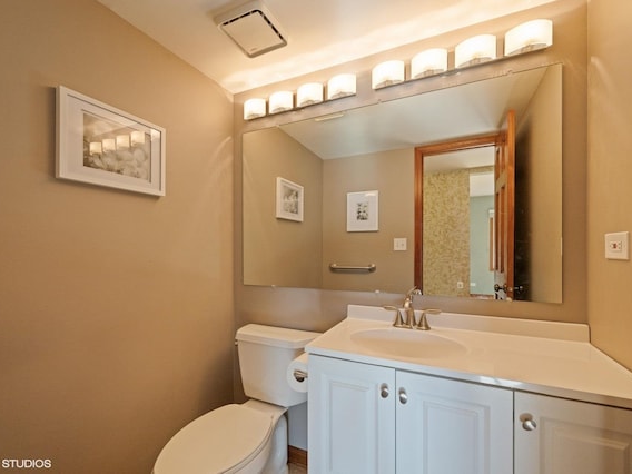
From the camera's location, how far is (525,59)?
1.21 m

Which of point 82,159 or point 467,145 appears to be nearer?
point 82,159

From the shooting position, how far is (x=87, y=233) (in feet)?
3.64

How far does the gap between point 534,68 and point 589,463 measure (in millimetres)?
1409

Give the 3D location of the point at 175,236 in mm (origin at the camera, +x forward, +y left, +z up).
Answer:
(1464, 744, 4)

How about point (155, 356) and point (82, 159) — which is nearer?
point (82, 159)

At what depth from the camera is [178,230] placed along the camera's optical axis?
1483mm

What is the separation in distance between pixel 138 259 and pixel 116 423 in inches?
27.7

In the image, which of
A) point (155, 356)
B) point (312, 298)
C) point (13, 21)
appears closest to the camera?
point (13, 21)

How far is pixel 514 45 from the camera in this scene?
1.18m

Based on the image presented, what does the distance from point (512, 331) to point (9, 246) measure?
1907mm

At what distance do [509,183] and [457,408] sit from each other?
3.12 ft

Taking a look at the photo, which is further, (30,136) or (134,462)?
(134,462)

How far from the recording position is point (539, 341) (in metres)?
1.14

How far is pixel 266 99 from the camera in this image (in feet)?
5.77

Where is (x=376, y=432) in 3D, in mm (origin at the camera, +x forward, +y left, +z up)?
(1000, -217, -701)

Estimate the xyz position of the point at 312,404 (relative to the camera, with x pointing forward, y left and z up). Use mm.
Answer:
(1098, 16, -661)

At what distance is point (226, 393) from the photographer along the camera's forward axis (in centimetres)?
178

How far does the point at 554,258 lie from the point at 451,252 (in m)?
0.39

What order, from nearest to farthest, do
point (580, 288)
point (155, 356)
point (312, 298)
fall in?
1. point (580, 288)
2. point (155, 356)
3. point (312, 298)

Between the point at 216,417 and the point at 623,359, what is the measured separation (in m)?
1.62

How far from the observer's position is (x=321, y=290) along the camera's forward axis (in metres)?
1.63

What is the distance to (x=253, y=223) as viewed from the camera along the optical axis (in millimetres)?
1814
